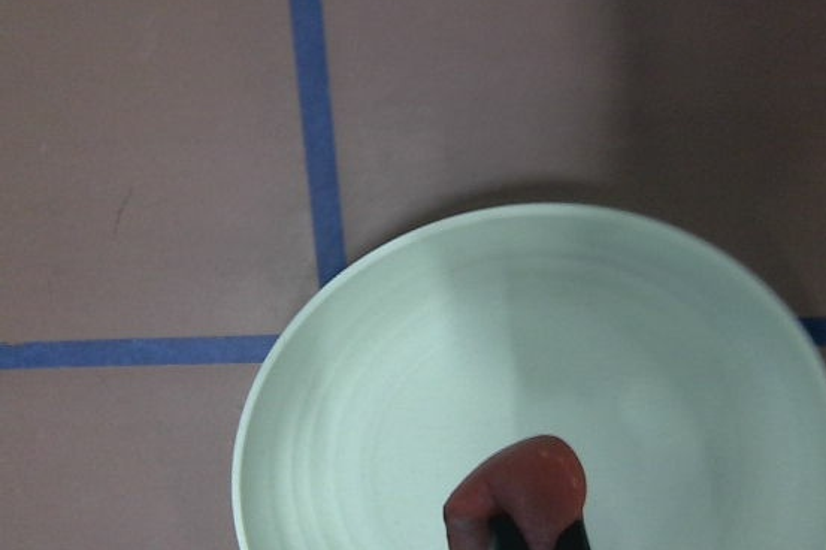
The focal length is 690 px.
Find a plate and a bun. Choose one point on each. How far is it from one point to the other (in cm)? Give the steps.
Plate: at (628, 344), depth ≈ 23.2 cm
Bun: at (525, 487), depth ≈ 15.4 cm
Offset in the image plane ≈ 4.9 cm
Depth offset = 23.2 − 15.4 = 7.8 cm
Total distance = √(offset in the image plane² + depth offset²) = √(4.9² + 7.8²) = 9.2 cm
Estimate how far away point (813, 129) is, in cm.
21.6
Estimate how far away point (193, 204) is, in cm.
23.2
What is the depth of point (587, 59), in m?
0.21
